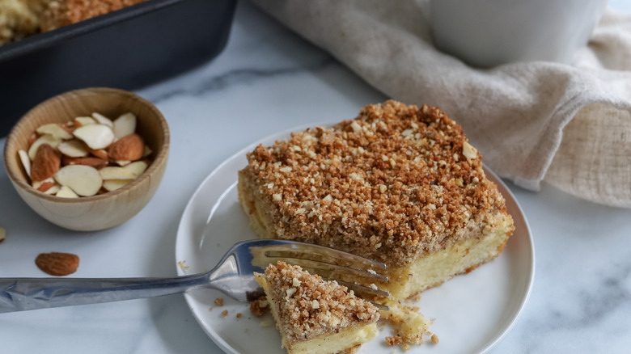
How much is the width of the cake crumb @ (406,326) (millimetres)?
~20 millimetres

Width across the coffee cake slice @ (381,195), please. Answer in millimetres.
~82 millimetres

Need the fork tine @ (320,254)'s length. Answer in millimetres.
~53 millimetres

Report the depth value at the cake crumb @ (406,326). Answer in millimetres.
~401 millimetres

